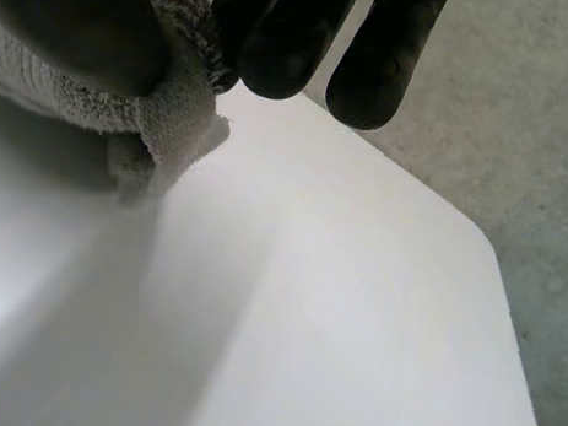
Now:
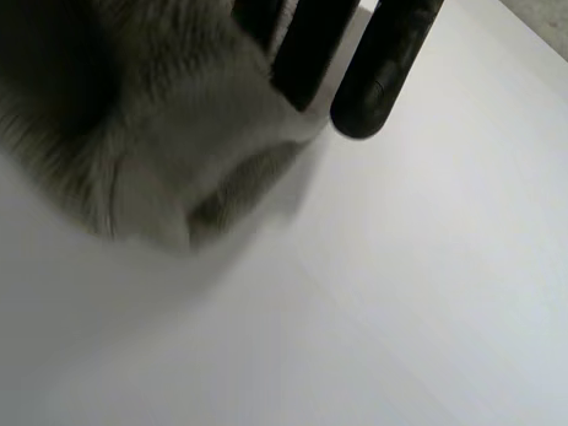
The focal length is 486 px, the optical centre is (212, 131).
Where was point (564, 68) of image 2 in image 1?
[412, 188]
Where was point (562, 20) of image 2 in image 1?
[406, 145]
